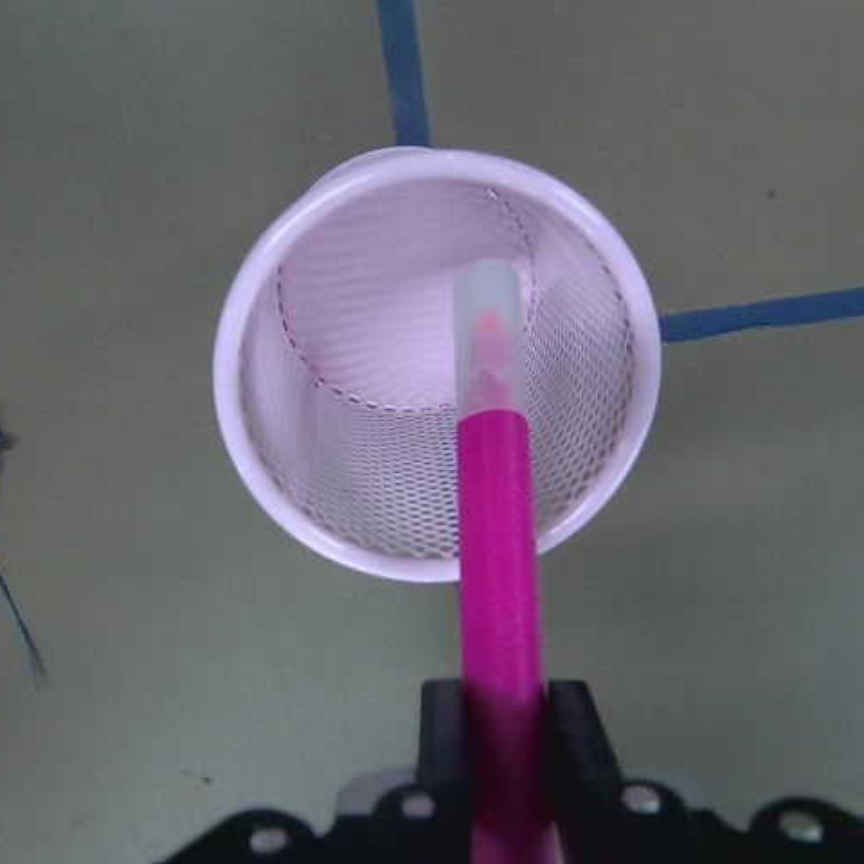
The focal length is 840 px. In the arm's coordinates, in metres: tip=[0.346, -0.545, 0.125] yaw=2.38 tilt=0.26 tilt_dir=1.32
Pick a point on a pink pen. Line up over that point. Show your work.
Pink pen: pixel (513, 832)
Going straight down, the gripper lands at: (504, 733)
Gap right in the image ~ -0.004 m
Gap up in the image ~ -0.001 m
Image right, in the arm's axes = (cos(yaw), sin(yaw)) = (cos(2.38), sin(2.38)) = (-0.724, 0.690)
Image up, in the arm's axes = (-sin(yaw), cos(yaw)) = (-0.690, -0.724)
Move = gap right * image right + gap up * image up = -0.004 * (-0.724, 0.690) + (-0.001) * (-0.690, -0.724) = (0.004, -0.002) m
Target = tip + move = (0.346, -0.545) + (0.004, -0.002) = (0.350, -0.547) m
Distance to move = sqrt(0.004**2 + (-0.002)**2) = 0.004 m
Lined up before moving (within 0.02 m)? 0.004 < 0.02, so yes
